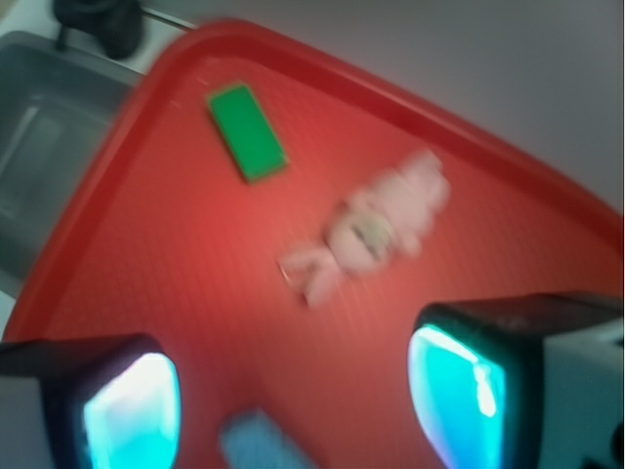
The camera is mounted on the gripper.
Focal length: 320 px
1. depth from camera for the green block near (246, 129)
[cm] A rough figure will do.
20 cm.
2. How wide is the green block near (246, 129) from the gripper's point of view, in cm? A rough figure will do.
3 cm.
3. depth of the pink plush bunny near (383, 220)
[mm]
183 mm.
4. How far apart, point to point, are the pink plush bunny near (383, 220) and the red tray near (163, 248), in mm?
134 mm.
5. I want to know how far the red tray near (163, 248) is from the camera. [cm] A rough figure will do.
20 cm.
